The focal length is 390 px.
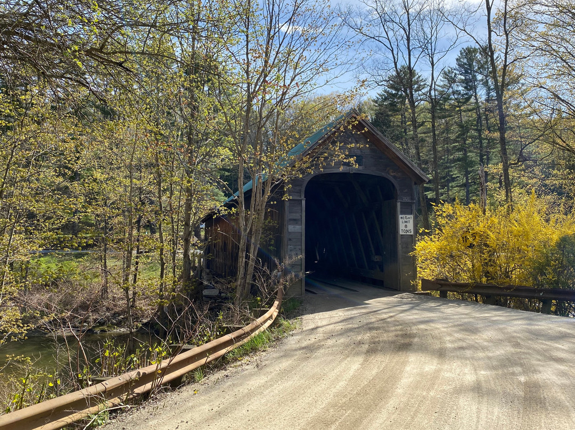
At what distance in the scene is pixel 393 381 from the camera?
421cm

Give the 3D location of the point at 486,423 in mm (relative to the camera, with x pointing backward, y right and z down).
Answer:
(-3162, 1609, 1687)

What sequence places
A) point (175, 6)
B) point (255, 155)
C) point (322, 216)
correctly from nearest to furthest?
point (175, 6) → point (255, 155) → point (322, 216)

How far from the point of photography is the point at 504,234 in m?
9.94

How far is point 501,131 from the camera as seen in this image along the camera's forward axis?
15977 millimetres

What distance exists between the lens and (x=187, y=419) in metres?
3.41

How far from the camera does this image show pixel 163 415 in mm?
3516

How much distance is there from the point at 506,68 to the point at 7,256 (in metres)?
18.9

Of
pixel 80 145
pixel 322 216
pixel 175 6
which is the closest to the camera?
pixel 175 6

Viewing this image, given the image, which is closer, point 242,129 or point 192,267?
point 242,129

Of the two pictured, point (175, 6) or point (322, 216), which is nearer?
point (175, 6)

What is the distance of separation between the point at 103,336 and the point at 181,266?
429 cm

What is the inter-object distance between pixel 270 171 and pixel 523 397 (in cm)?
678

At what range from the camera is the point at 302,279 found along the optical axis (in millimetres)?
10953

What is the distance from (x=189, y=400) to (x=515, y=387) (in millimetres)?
3277

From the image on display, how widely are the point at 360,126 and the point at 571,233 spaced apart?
603 cm

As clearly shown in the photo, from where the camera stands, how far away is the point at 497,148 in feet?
99.3

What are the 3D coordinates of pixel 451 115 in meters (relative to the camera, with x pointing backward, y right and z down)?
(-32.00, 13.41, -8.18)

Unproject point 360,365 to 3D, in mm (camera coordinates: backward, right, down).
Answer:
(-4824, 897, 1864)

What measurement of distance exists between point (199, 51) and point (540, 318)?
9428 millimetres

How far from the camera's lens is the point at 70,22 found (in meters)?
4.21

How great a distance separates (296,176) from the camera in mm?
11023

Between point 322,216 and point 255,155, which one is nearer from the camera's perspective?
point 255,155
